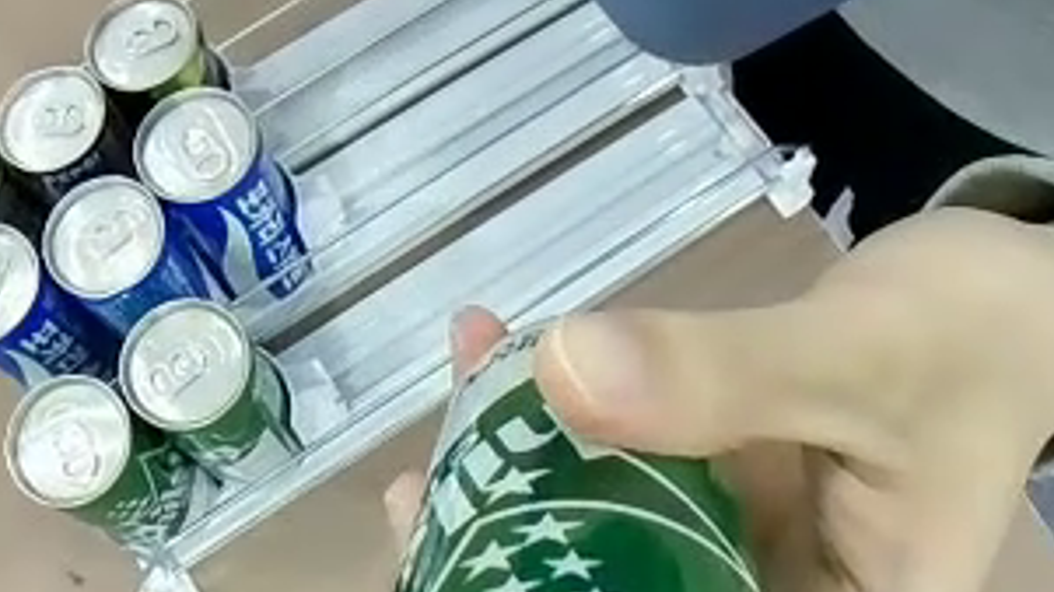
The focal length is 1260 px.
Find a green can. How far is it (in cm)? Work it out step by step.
Position in the image: (197, 380)
Opposite edges: (168, 437), (257, 347)
Size in pixels = sqrt((257 - 168)^2 + (437 - 347)^2) = 127 px
Real size ≈ 4.8 cm
Depth = focal length * real size / size in pixels = 1260 * 4.8 / 127 = 47.6 cm
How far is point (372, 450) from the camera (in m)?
0.601
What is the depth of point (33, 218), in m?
0.563
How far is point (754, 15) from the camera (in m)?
0.356
